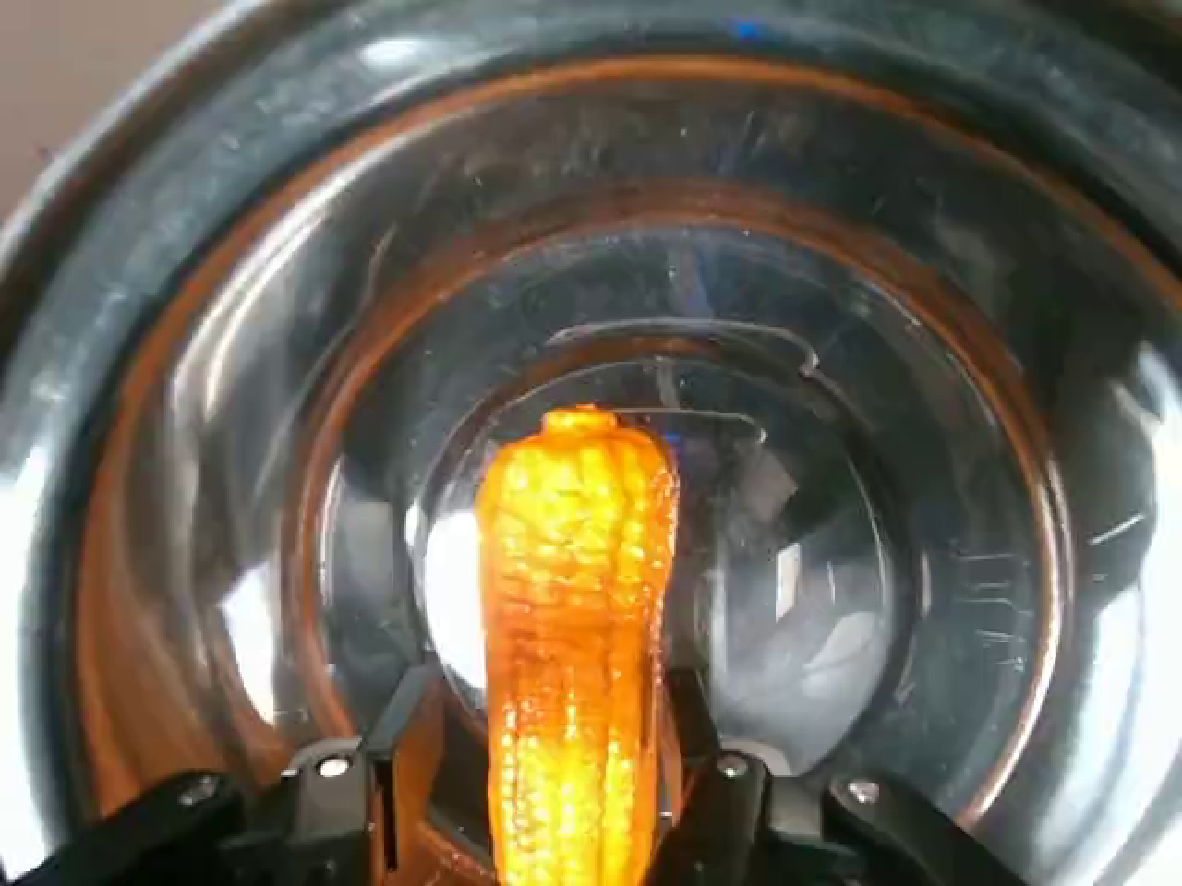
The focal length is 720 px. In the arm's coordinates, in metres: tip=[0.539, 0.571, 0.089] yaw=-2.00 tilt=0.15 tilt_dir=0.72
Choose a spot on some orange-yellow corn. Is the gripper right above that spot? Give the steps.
Orange-yellow corn: pixel (573, 626)
Where the gripper would land: (554, 696)
Offset right in the picture: about 0.006 m
Offset up in the picture: about 0.018 m
Picture right, in the arm's axes = (cos(yaw), sin(yaw)) = (cos(-2.00), sin(-2.00)) = (-0.416, -0.909)
Picture up, in the arm's axes = (-sin(yaw), cos(yaw)) = (0.909, -0.416)
Move = offset right * picture right + offset up * picture up = 0.006 * (-0.416, -0.909) + 0.018 * (0.909, -0.416) = (0.014, -0.013) m
New position = tip + move = (0.539, 0.571) + (0.014, -0.013) = (0.553, 0.558) m
Distance to move = sqrt(0.014^2 + (-0.013)^2) = 0.019 m
Lined up (within 0.02 m)? 0.019 < 0.02, so yes
